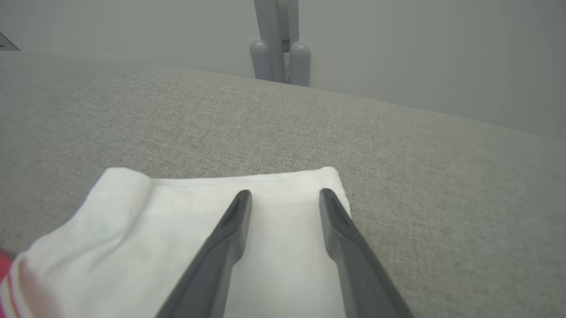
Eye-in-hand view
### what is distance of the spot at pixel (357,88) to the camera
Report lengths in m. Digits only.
0.427

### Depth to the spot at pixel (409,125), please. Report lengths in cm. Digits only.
14.1

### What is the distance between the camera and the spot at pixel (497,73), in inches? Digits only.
11.9

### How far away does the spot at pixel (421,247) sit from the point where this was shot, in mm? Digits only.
94

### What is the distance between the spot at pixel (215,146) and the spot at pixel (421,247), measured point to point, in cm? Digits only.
12.3

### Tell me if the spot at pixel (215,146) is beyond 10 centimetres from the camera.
Yes.

